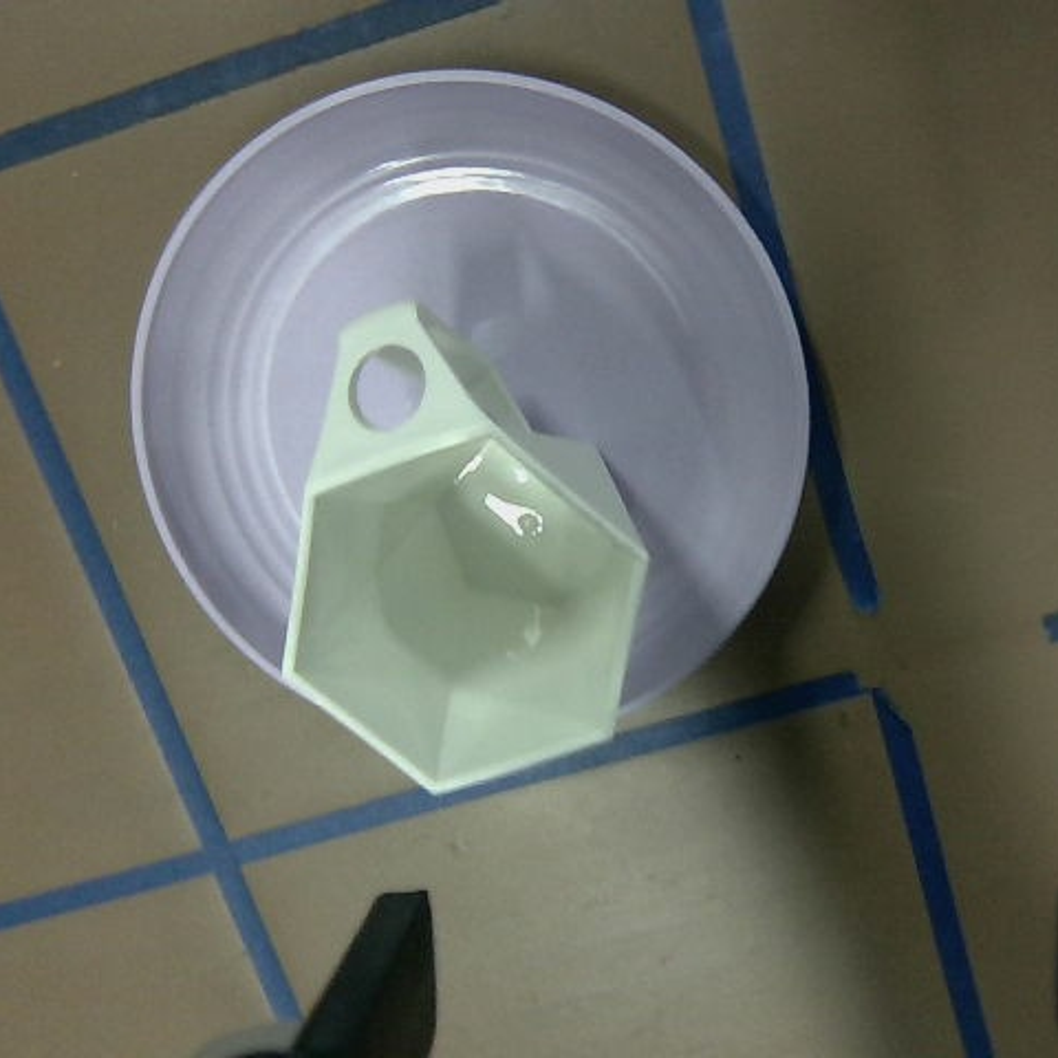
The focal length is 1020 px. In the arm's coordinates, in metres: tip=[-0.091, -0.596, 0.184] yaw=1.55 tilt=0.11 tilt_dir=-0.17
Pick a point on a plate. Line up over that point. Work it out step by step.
Plate: at (501, 199)
Going straight down, the gripper lands at: (719, 604)
Offset right in the picture ≈ -0.065 m
Offset up in the picture ≈ 0.125 m
Picture right, in the arm's axes = (cos(yaw), sin(yaw)) = (cos(1.55), sin(1.55)) = (0.021, 1.000)
Picture up, in the arm's axes = (-sin(yaw), cos(yaw)) = (-1.000, 0.021)
Move = offset right · picture right + offset up · picture up = -0.065 · (0.021, 1.000) + 0.125 · (-1.000, 0.021) = (-0.126, -0.062) m
Goal = tip + move = (-0.091, -0.596) + (-0.126, -0.062) = (-0.217, -0.658) m
Distance to move = √((-0.126)² + (-0.062)²) = 0.140 m
Lined up before moving (within 0.02 m)? 0.140 ≥ 0.02, so no
